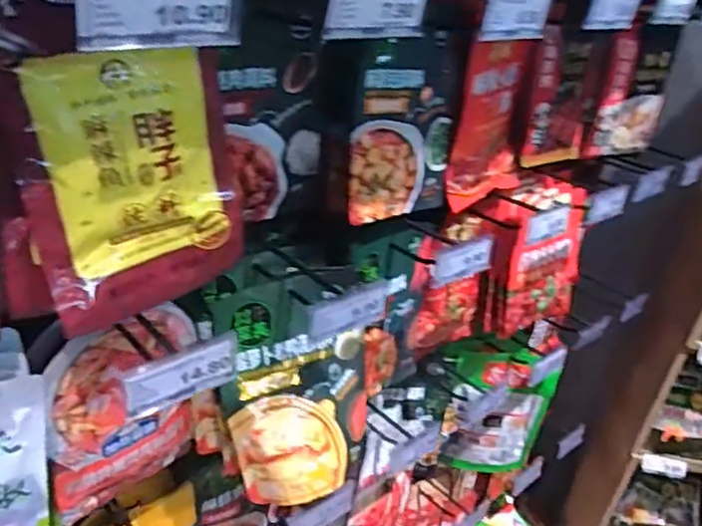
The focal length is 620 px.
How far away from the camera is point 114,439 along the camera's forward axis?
0.636 metres

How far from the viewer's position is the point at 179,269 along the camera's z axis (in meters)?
0.514

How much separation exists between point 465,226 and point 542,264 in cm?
17.9

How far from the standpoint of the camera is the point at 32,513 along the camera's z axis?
550mm

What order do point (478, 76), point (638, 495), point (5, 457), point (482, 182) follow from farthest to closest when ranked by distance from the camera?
point (638, 495), point (482, 182), point (478, 76), point (5, 457)

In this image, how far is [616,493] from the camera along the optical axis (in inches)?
55.29

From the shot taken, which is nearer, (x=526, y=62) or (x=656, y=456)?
(x=526, y=62)

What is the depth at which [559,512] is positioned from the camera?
1.653 meters

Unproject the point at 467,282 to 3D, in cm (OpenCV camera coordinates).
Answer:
(19.3, 3.2, 102.4)

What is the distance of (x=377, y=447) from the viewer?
90.8 centimetres

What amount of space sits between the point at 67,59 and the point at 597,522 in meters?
1.517

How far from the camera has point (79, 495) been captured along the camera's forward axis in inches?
25.10

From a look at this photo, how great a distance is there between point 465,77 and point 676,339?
79.3 cm

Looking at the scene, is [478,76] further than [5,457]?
Yes

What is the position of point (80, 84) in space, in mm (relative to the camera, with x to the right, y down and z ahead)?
(-189, -125, 430)

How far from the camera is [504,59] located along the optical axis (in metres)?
0.850

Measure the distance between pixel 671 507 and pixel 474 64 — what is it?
129.3 centimetres

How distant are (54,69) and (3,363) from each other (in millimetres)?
246

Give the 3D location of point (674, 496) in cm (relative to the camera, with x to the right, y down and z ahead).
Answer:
(78.7, 56.9, 150.2)

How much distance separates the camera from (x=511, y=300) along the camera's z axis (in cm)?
101.3

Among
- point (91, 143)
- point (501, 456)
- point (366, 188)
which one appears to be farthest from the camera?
point (501, 456)

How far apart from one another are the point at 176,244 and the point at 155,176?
2.51 inches

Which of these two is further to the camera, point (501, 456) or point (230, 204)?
point (501, 456)
